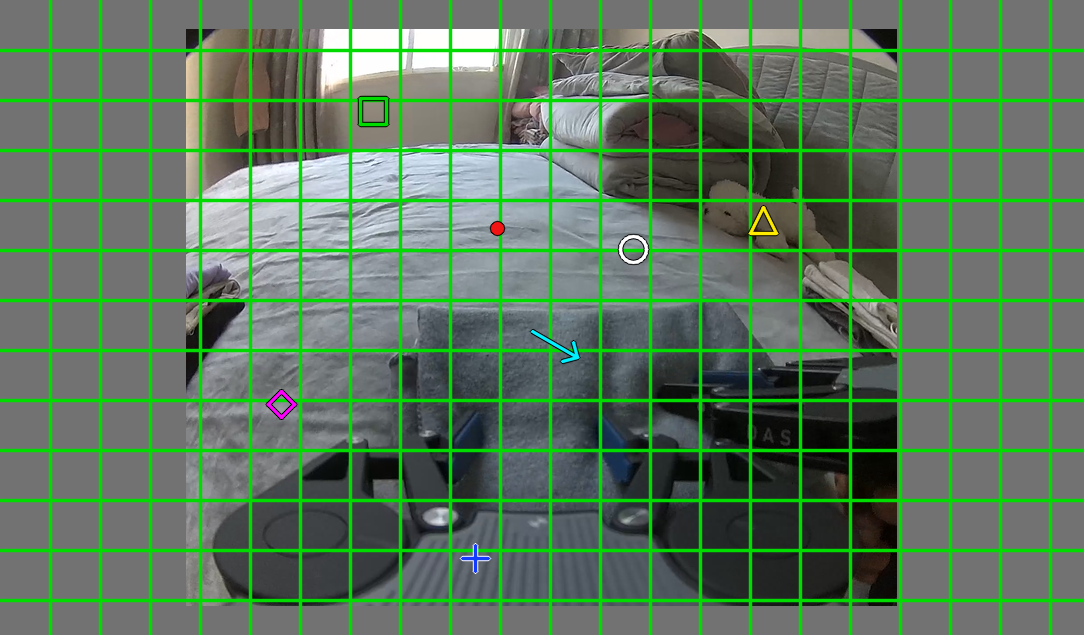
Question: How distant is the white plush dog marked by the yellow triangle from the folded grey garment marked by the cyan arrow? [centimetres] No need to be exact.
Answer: About 59 centimetres

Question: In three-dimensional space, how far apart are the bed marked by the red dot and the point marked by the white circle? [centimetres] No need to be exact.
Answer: About 18 centimetres

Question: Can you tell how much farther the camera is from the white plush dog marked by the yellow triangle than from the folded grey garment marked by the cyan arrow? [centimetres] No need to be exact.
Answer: About 33 centimetres

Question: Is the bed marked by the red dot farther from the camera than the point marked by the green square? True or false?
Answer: False

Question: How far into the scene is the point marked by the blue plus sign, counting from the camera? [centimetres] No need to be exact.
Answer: About 5 centimetres

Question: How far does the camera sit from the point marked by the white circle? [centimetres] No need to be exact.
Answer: About 42 centimetres

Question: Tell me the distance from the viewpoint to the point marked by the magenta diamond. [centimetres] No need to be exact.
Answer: About 16 centimetres

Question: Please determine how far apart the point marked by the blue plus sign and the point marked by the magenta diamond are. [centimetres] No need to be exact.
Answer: About 19 centimetres

